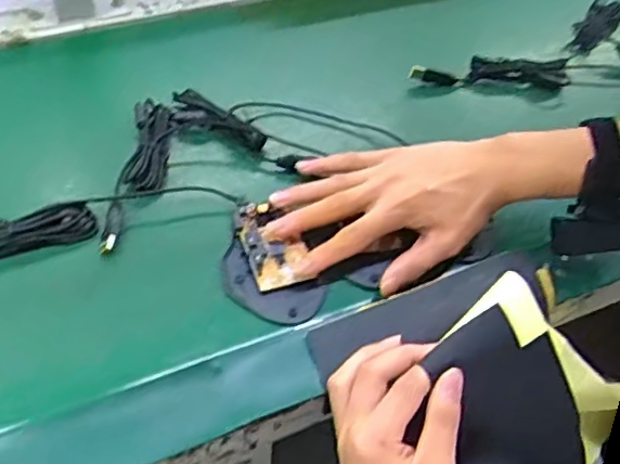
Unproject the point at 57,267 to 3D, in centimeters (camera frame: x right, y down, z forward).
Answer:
(-18.7, 2.6, 48.8)

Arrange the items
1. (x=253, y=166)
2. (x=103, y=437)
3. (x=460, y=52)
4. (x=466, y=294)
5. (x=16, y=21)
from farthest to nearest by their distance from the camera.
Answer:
1. (x=460, y=52)
2. (x=16, y=21)
3. (x=253, y=166)
4. (x=466, y=294)
5. (x=103, y=437)

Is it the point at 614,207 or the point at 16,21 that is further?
the point at 16,21

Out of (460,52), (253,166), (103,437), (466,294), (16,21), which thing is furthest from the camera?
(460,52)

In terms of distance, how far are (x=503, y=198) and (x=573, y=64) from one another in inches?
10.34

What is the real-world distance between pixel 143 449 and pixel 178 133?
272 mm

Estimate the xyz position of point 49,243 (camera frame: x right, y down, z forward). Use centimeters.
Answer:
(-19.6, 0.9, 49.6)

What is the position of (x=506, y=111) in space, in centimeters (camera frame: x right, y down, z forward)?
(19.2, -11.8, 64.3)

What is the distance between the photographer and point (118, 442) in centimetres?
40.5

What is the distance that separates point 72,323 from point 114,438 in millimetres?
115

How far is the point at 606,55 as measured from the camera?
67.9 cm

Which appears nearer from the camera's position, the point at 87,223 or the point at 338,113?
the point at 87,223

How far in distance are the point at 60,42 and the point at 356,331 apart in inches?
17.00

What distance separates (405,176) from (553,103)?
23.7 cm

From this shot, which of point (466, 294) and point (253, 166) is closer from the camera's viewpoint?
point (466, 294)

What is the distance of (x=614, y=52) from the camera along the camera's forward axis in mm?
684

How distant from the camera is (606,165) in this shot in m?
0.461

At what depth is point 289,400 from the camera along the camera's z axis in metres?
0.436

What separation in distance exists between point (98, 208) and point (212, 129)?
0.122 meters

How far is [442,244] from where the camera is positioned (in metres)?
0.487

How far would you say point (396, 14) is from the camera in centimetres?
72.5

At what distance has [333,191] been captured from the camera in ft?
1.658

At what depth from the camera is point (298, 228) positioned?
0.494m
